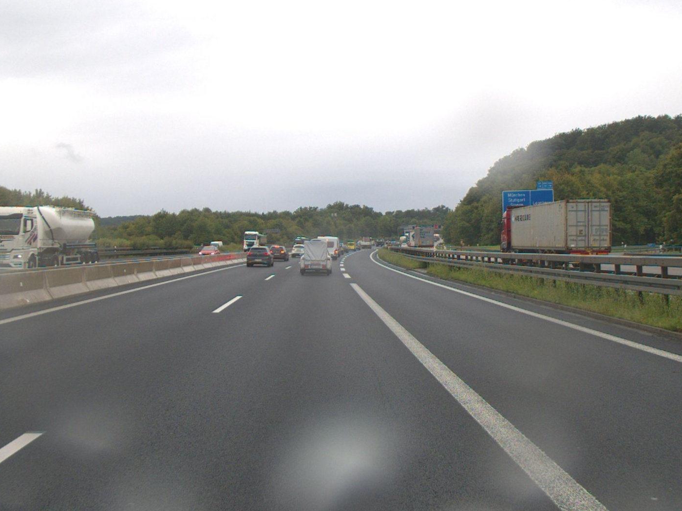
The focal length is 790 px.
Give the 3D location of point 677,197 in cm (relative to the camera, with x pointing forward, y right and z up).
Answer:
(5963, 2546, 420)

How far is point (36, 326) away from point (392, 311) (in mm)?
8245

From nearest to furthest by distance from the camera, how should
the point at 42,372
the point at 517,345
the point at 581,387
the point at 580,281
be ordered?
the point at 581,387
the point at 42,372
the point at 517,345
the point at 580,281

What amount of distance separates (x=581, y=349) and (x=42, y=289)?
47.8ft

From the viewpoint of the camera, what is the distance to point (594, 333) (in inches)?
568

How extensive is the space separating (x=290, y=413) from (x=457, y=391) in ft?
6.93

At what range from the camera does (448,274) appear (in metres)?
39.6

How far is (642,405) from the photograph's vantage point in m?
7.85

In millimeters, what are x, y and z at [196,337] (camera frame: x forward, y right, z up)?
(13422, -2465, -1326)

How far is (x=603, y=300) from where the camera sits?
60.4ft

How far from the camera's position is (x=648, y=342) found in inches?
519

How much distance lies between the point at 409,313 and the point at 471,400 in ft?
34.6

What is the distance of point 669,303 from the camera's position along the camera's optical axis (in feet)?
53.0

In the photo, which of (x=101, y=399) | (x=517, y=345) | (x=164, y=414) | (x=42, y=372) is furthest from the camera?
(x=517, y=345)

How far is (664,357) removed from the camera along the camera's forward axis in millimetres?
11193

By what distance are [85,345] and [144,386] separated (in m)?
3.89

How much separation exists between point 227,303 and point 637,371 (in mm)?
12821

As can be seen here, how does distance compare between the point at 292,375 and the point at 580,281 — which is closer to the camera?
the point at 292,375

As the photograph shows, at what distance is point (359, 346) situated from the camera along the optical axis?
40.7 ft

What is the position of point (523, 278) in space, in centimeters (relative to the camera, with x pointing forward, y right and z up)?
(2657, 615, -75)

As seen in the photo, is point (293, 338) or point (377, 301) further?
point (377, 301)

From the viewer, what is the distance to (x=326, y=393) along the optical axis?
8.26 m

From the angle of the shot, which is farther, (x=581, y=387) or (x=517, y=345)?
(x=517, y=345)
